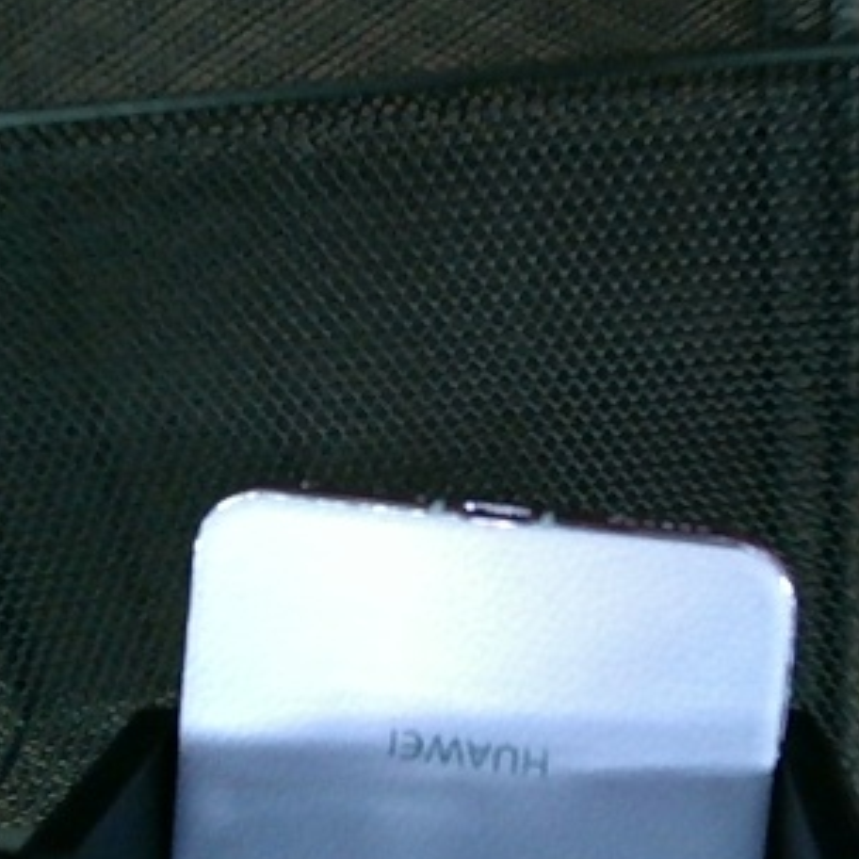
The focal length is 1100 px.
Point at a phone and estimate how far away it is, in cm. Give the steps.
Pixel: (481, 727)
Edges: (180, 753), (766, 797)
Apparent size = √((766 - 180)² + (797 - 753)²) = 588 px
Physical size ≈ 7.2 cm
Depth = focal length · physical size / apparent size = 1100 · 7.2 / 588 = 13.5 cm
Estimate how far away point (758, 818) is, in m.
0.13
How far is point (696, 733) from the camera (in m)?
0.13
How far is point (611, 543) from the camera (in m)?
0.13
